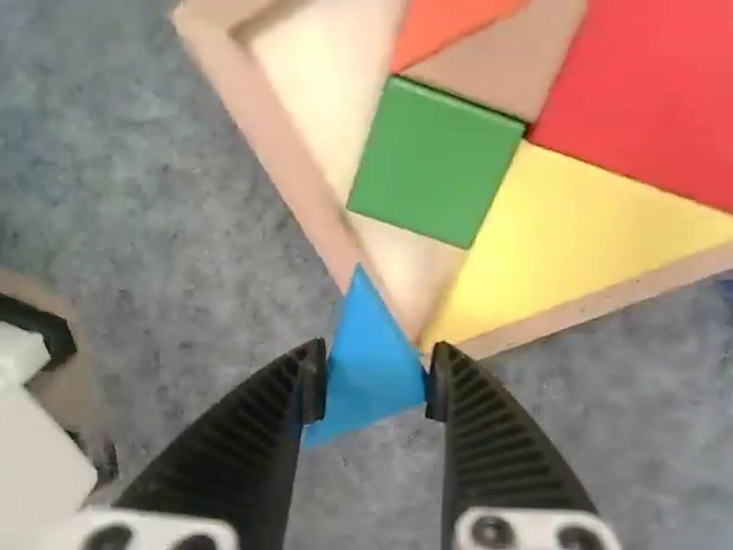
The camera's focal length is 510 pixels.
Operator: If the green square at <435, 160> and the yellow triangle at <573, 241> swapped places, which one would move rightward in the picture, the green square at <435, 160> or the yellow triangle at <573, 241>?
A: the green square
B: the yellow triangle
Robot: A
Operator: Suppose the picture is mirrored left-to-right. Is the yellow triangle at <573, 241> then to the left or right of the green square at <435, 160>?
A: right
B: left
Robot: B
